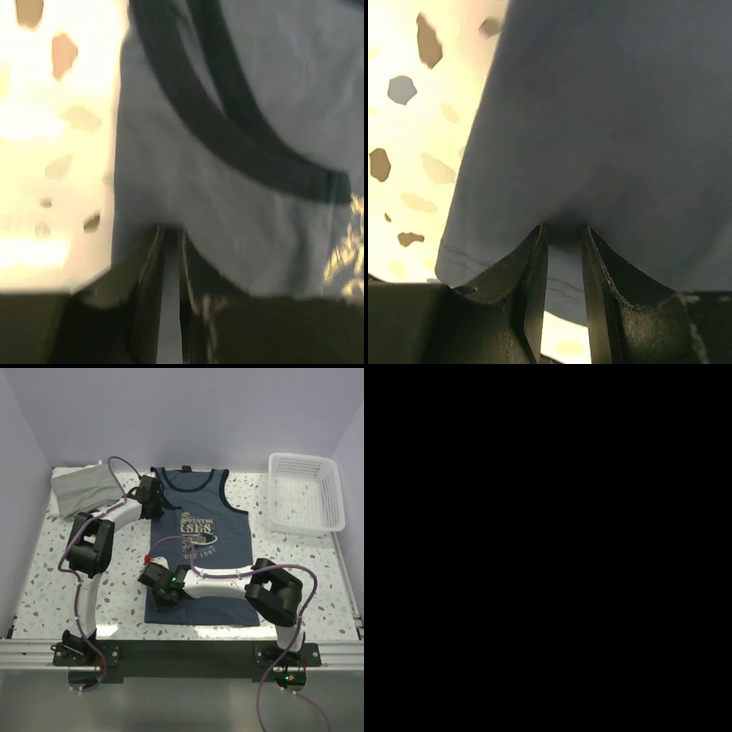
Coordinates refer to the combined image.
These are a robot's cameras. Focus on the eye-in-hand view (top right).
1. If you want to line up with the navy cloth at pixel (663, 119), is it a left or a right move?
right
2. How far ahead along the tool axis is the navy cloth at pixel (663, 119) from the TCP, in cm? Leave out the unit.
1.7
